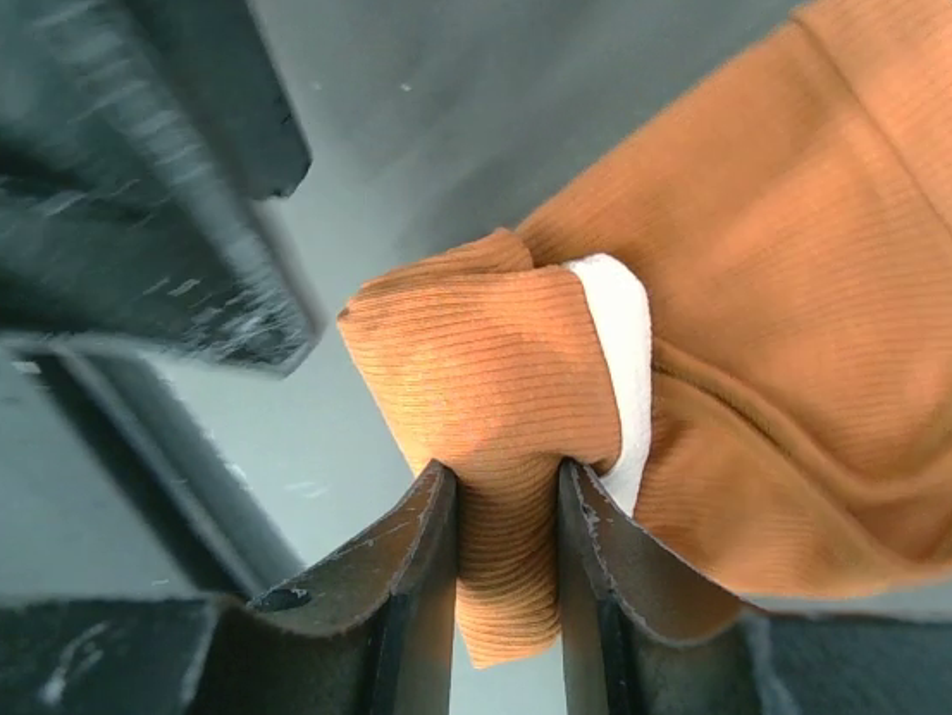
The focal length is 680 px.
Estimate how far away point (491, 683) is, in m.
0.187
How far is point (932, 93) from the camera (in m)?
0.120
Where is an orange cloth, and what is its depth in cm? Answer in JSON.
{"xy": [835, 224], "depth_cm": 13.0}
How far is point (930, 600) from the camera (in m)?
0.150
